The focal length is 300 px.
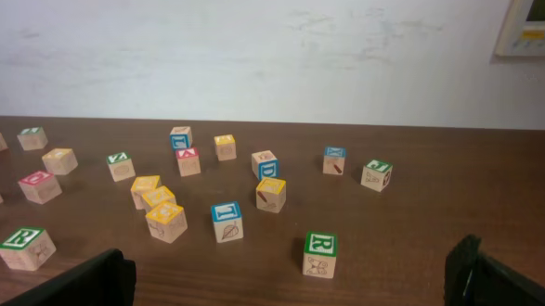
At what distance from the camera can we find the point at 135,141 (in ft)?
1.873

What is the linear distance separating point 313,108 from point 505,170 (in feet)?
1.140

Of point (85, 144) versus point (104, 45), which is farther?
point (104, 45)

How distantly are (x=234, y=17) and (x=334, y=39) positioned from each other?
0.189 metres

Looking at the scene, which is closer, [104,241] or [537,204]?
[104,241]

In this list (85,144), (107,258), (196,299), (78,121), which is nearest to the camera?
(107,258)

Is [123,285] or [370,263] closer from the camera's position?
[123,285]

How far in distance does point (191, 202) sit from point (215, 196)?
0.109 feet

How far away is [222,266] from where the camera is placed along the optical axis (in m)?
0.308

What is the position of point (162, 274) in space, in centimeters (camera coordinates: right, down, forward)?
(-11.1, 12.2, 30.0)

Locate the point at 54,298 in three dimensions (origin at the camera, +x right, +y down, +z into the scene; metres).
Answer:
(-0.046, 0.030, 0.062)

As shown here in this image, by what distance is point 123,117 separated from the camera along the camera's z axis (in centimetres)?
67.4

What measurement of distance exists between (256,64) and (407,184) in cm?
35.1

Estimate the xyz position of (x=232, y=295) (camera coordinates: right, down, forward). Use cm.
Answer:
(-3.7, 13.3, 27.8)

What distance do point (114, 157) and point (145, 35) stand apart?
27.0cm

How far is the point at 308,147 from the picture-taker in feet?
1.771

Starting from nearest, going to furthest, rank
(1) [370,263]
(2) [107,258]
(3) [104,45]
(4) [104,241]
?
(2) [107,258], (1) [370,263], (4) [104,241], (3) [104,45]

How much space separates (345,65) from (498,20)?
0.916ft

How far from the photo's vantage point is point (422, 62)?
0.577 metres

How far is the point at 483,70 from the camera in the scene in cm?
57.9

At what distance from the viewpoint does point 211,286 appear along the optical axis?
287mm

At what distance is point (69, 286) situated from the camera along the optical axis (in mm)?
66

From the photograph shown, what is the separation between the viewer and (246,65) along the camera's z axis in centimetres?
59.4
